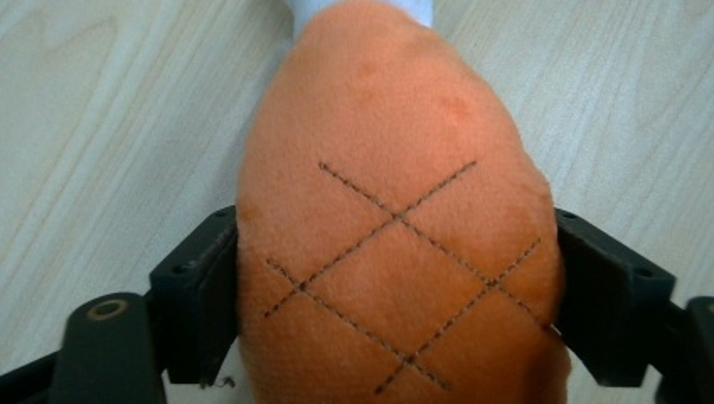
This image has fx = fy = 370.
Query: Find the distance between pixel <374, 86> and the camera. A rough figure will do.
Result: about 3 inches
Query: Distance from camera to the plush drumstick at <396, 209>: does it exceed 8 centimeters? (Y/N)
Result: N
